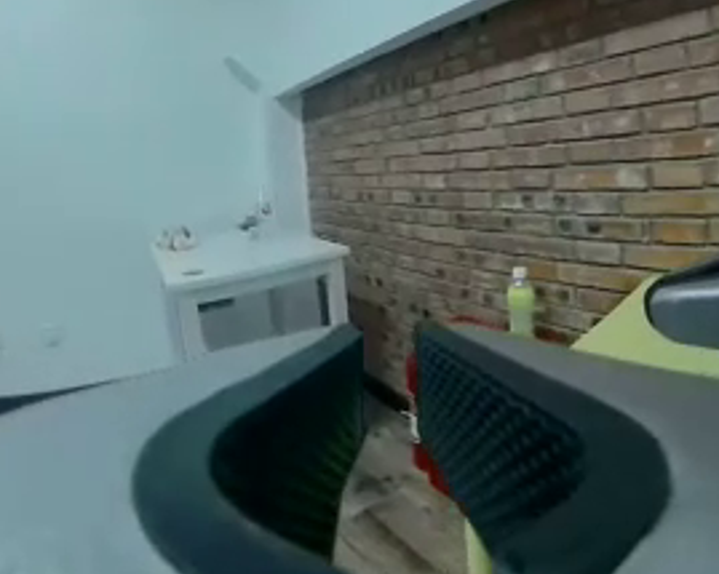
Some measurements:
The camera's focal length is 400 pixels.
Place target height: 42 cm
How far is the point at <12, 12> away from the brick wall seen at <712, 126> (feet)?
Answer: The segment joining the point at <12, 12> and the brick wall seen at <712, 126> has a length of 8.3 feet.
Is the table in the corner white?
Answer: Yes, it's white.
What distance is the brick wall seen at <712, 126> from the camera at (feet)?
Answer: From the viewpoint of this photo, the brick wall seen at <712, 126> is 1.9 feet away.
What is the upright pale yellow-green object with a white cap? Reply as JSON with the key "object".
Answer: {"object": "bottle"}
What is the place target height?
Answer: The place target height is 42 cm.
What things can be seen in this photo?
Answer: There is a white table with small items on it, a brick wall, a bottle, something red, a yellow-green surface, a wooden-looking floor and the gripper's two dark fingers.
